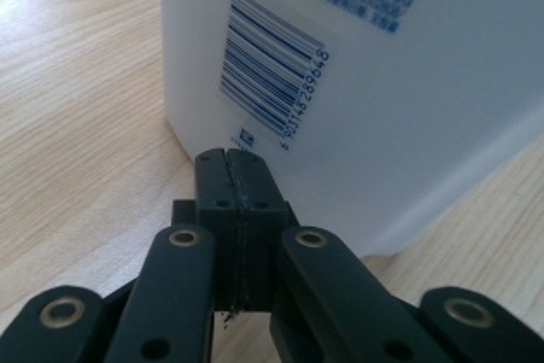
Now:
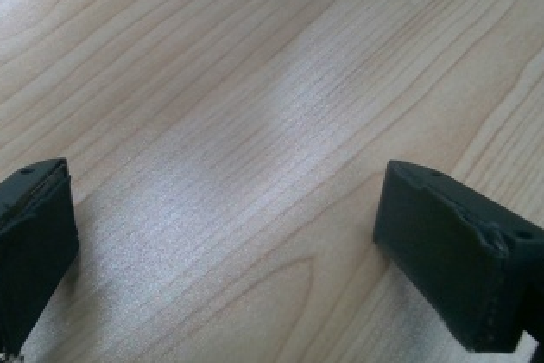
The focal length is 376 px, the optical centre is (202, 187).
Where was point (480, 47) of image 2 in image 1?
out of view
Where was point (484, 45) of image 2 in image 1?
out of view
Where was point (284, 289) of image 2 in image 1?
out of view
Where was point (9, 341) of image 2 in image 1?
on the gripper
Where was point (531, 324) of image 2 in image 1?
on the gripper
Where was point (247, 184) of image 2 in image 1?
out of view
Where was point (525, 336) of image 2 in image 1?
on the gripper
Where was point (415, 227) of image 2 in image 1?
on the gripper
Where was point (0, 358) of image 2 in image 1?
on the gripper
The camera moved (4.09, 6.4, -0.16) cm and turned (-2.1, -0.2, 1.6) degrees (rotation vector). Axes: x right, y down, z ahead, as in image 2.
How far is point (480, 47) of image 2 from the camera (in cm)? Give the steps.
In image 1: out of view, so can't triangulate
Depth ≈ 13.3 cm
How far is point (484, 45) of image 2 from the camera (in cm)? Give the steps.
In image 1: out of view, so can't triangulate
Depth ≈ 13.3 cm
